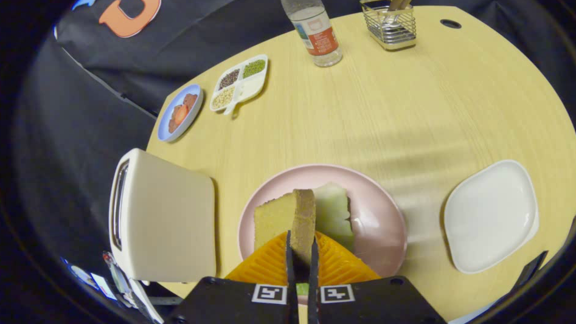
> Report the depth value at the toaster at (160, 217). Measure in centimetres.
About 21.0 centimetres from the camera.
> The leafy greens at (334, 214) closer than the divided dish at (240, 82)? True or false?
true
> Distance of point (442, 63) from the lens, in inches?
Close to 8.6 inches.
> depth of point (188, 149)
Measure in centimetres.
Approximately 43.9 centimetres.
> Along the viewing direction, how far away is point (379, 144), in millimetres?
243 millimetres or so.
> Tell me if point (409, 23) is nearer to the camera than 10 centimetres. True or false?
false
